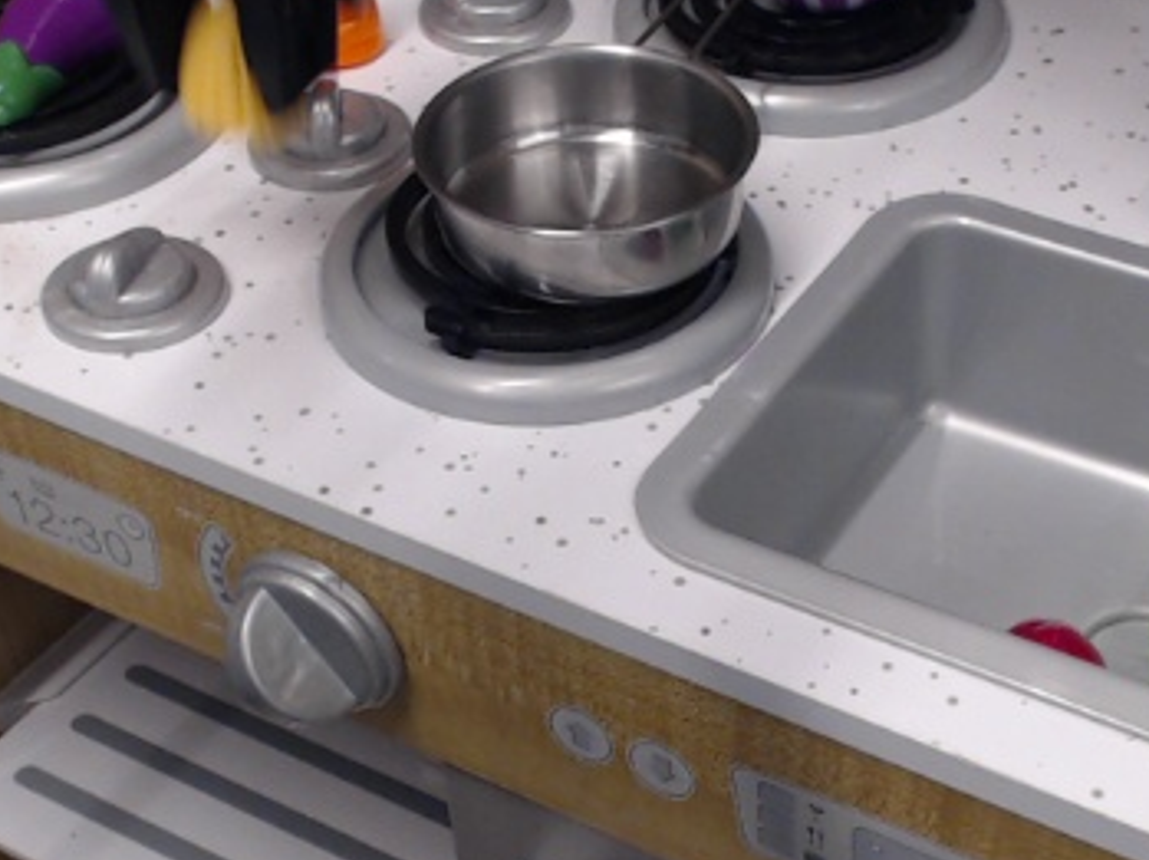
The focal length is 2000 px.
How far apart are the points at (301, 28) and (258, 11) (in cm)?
2.4
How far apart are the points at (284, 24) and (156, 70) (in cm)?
5.9
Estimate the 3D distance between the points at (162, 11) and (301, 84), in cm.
4.6
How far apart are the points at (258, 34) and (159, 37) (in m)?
0.045
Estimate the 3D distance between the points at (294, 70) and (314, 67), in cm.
2.1
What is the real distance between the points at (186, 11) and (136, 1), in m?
0.024
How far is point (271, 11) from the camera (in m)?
0.548
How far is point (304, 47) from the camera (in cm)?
57.8
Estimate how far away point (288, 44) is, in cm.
55.7
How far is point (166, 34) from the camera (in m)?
0.587
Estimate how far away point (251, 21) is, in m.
0.554
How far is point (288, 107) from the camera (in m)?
0.577
